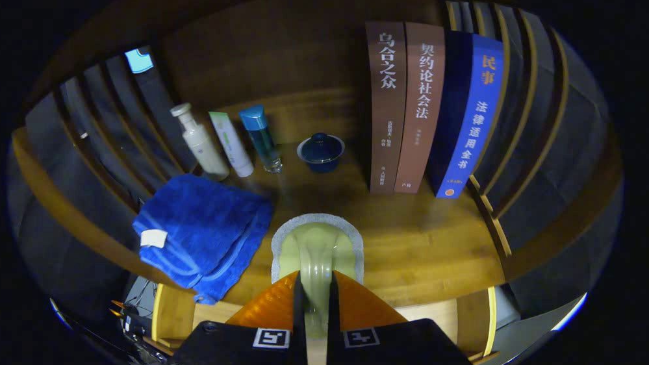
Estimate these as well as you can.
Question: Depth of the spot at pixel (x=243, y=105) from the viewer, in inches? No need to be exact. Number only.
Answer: 14

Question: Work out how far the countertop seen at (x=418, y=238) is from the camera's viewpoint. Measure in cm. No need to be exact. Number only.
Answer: 25

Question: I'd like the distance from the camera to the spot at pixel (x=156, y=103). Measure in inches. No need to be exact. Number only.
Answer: 11

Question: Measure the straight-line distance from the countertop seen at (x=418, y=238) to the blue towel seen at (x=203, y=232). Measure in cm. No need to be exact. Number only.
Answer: 27

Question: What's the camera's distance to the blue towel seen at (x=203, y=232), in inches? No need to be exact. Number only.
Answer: 9

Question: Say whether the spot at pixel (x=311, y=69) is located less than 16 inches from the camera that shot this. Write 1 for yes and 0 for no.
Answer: 1

